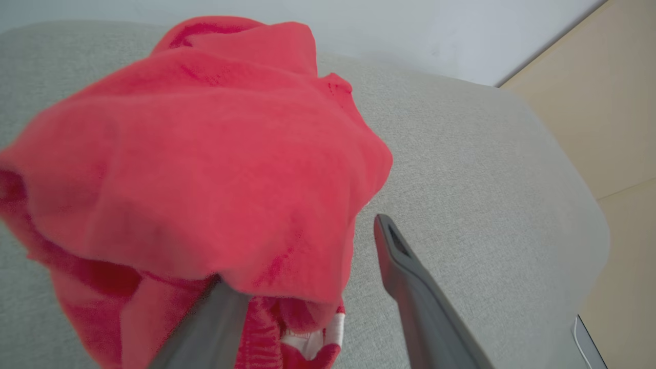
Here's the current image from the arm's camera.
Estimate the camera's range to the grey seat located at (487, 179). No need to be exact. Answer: It's 31 cm away.
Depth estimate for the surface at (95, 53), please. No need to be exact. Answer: Close to 21 cm.
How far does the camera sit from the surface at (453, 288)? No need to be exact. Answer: The depth is 22 cm.
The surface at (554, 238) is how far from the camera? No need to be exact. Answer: I'd say 31 cm.
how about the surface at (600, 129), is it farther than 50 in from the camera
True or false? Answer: false
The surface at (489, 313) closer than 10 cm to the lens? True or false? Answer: false
